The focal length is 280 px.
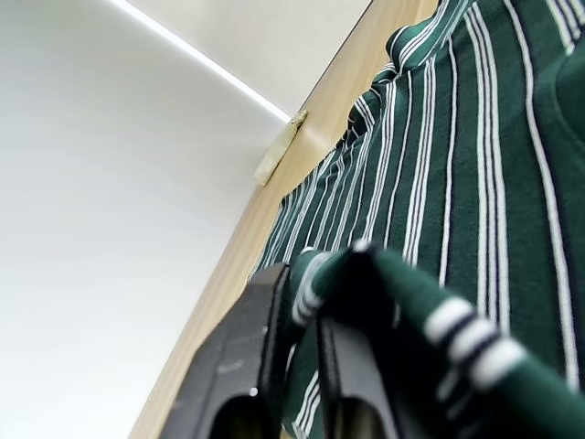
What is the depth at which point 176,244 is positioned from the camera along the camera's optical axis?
2.386 ft

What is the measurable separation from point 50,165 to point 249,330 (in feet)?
2.688

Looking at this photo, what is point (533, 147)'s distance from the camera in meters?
0.112

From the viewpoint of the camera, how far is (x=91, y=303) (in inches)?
23.30

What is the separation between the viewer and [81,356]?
1.822 feet

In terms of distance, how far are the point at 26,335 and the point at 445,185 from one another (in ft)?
2.405

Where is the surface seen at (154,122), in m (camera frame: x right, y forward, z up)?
(-0.415, 0.810, 0.332)

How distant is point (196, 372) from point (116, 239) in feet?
2.386

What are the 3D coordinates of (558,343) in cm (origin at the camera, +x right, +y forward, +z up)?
(7.3, 7.7, -3.0)

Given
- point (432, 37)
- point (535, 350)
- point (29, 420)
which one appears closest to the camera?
point (535, 350)

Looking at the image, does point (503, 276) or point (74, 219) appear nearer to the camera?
point (503, 276)

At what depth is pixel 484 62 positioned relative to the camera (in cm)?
16.5

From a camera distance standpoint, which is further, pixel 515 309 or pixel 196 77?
pixel 196 77

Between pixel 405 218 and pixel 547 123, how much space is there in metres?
0.072

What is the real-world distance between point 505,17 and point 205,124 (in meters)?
0.877

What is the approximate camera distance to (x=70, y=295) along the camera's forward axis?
576 mm

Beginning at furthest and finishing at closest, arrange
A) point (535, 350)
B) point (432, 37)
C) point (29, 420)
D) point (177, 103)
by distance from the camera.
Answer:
point (177, 103)
point (29, 420)
point (432, 37)
point (535, 350)

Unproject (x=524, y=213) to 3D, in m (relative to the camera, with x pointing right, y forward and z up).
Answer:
(0.084, 0.103, 0.008)

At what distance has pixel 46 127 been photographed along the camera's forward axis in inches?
25.82

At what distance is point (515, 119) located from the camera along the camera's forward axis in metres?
0.125

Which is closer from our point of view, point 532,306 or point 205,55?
point 532,306

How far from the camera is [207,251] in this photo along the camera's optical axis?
2.510 feet

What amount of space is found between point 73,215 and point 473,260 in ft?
2.535
